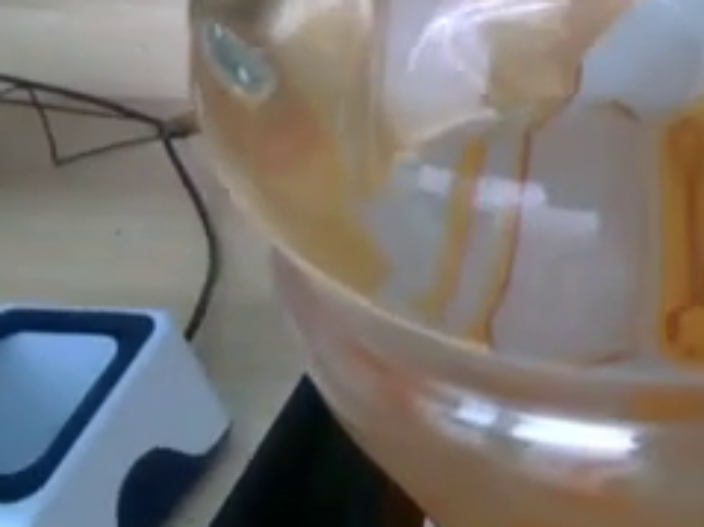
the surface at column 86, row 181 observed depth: 72.3 cm
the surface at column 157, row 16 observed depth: 76.0 cm
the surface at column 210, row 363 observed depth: 50.1 cm
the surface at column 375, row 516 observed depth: 8.5 cm
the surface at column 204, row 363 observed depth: 50.3 cm
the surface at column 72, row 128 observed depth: 80.4 cm
